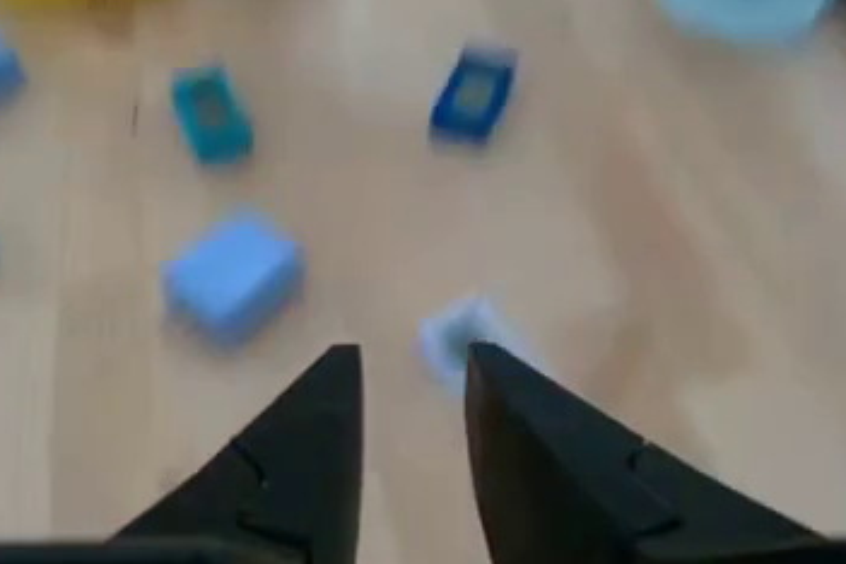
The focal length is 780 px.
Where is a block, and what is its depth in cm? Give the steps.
Position in the image: (232, 278)
Edge pixels: (191, 319), (280, 230)
Size in pixels = √((280 - 191)² + (319 - 230)²) = 126 px
Physical size ≈ 6.0 cm
Depth = focal length × physical size / size in pixels = 780 × 6.0 / 126 = 37.1 cm
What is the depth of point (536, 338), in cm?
37.3
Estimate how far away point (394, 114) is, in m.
0.472
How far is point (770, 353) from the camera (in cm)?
36.2
